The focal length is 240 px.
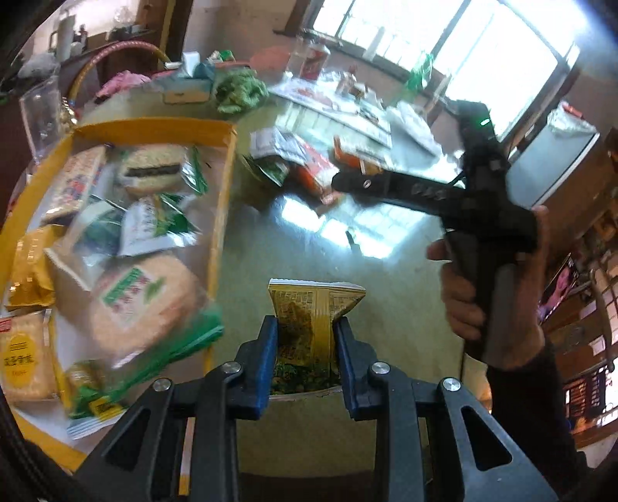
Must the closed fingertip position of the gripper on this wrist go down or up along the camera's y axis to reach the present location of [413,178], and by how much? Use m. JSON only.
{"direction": "up", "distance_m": 0.089}

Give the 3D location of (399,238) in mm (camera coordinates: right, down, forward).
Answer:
(141, -34, 340)

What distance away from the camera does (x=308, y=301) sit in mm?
116

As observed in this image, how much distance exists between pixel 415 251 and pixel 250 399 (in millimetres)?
337

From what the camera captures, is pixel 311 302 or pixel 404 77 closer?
pixel 311 302

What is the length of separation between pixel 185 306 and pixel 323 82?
0.847 m

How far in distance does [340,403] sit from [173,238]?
20.0cm

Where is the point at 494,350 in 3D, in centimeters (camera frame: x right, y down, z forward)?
(15.7, 7.4, 14.2)

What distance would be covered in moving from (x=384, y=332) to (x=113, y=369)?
252 mm

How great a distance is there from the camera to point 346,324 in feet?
0.363

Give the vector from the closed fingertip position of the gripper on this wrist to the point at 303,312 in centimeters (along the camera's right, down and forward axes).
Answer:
(-0.1, -1.0, -1.6)

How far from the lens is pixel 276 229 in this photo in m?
0.270

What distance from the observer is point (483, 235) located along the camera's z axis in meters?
0.133

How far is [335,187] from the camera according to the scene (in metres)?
0.195

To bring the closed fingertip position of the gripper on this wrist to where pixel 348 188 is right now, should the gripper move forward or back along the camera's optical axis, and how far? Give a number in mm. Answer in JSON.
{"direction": "forward", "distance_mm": 55}

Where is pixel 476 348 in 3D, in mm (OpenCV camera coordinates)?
(145, 74, 155)

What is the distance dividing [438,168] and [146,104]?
0.707 metres

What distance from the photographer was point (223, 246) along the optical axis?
0.775ft

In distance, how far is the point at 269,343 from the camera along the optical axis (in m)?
0.095

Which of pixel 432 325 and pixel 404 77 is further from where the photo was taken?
pixel 404 77

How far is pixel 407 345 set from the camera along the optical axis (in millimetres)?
250

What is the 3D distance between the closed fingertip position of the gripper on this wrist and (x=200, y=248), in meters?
0.092

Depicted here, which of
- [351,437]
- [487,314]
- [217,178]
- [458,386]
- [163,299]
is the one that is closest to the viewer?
[458,386]

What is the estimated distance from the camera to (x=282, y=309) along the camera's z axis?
11.8 cm

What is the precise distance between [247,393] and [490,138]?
0.201m

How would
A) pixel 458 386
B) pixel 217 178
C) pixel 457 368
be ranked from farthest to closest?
pixel 457 368 → pixel 217 178 → pixel 458 386
